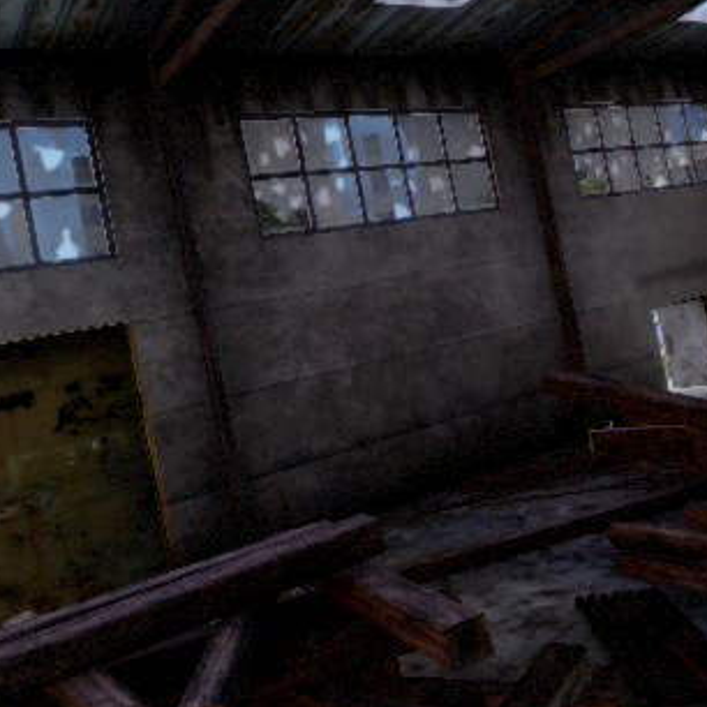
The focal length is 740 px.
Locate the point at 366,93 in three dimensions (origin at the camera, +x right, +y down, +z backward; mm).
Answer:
(162, -4662, -13239)

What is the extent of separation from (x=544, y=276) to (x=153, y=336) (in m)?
8.49

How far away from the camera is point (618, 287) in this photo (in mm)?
16958

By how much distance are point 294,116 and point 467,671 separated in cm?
893

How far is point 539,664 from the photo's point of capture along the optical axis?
5098 millimetres

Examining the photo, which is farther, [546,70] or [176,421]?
[546,70]

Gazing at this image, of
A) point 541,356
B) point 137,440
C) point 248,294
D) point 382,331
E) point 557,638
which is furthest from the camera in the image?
point 541,356

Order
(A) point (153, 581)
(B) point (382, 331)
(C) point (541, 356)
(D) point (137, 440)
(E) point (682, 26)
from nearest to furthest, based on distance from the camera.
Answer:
1. (A) point (153, 581)
2. (D) point (137, 440)
3. (B) point (382, 331)
4. (C) point (541, 356)
5. (E) point (682, 26)

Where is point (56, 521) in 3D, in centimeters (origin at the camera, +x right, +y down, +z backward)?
(-408, 229, -970)

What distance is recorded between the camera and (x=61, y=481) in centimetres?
977

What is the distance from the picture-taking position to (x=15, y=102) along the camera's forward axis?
951 centimetres

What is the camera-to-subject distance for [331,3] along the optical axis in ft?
36.4

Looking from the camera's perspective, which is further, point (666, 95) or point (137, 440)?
point (666, 95)

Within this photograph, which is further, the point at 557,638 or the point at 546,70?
the point at 546,70

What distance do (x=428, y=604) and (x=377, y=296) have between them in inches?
359

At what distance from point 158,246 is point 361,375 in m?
4.13

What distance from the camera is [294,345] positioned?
11.9m

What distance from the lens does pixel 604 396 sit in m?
8.30

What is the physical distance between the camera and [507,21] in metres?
13.8

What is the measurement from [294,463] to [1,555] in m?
4.55

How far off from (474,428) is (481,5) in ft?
24.2

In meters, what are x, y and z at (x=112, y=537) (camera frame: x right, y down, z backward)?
(-3.44, 2.59, -10.15)

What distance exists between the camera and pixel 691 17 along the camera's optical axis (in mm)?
16568
